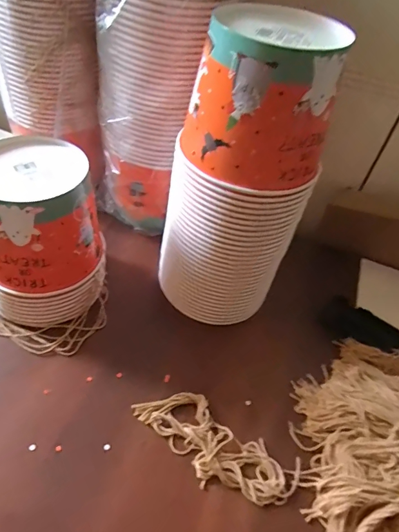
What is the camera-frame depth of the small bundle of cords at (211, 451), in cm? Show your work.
Opposite edges: (133, 404), (284, 503)
Physical size across the line of sight ≈ 19.8 cm
Apparent size = √((284 - 133)² + (503 - 404)²) = 181 px
Focal length ≈ 400 px
Distance from the camera = focal length · physical size / apparent size = 400 · 19.8 / 181 = 43.8 cm
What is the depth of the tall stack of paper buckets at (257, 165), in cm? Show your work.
Opposite edges: (285, 5), (203, 322)
Physical size across the line of sight ≈ 39.0 cm
Apparent size = √((285 - 203)² + (322 - 5)²) = 327 px
Distance from the camera = focal length · physical size / apparent size = 400 · 39.0 / 327 = 47.7 cm
